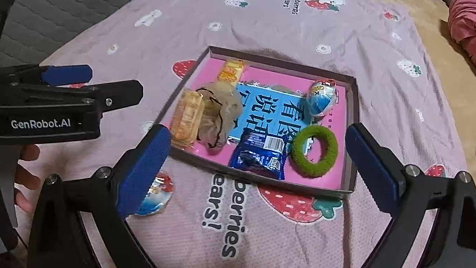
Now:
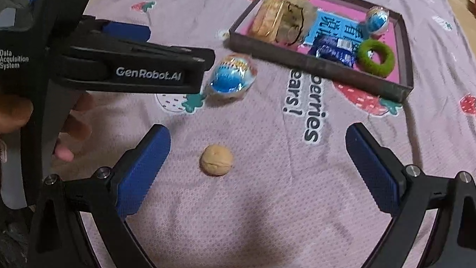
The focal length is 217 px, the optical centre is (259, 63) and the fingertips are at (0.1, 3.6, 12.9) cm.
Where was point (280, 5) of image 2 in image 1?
[198, 101]
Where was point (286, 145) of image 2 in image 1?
[204, 260]
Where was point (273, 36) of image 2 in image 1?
[192, 138]
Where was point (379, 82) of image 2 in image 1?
[311, 189]
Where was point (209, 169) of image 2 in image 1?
out of view
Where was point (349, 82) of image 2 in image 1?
[278, 187]
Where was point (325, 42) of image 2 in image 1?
[250, 143]
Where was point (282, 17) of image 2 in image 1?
[203, 113]
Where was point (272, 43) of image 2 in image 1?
[191, 149]
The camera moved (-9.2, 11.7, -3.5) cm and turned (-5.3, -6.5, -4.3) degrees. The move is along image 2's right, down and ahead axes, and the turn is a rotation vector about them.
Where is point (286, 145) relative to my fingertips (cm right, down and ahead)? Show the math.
Match in image 1: (204, 260)
Lens distortion: too large to triangulate
Estimated depth: about 23.0 cm
Right of the camera: about 3.1 cm
Down from the camera: about 9.2 cm
From the fingertips = (right, down, depth) - fingertips = (3.1, 9.2, 23.0) - (0.1, 3.6, 12.9) = (3.0, 5.6, 10.1) cm
If I closed now, would that point be between the fingertips? no
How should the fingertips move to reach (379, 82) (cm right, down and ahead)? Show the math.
Match in image 1: (311, 189)
Lens distortion: too large to triangulate
Estimated depth: about 27.8 cm
Right of the camera: about 17.3 cm
Down from the camera: about 2.8 cm
From the fingertips = (right, down, depth) - fingertips = (17.3, 2.8, 27.8) - (0.1, 3.6, 12.9) = (17.2, -0.8, 14.9) cm
If I closed now, would that point be between the fingertips? no
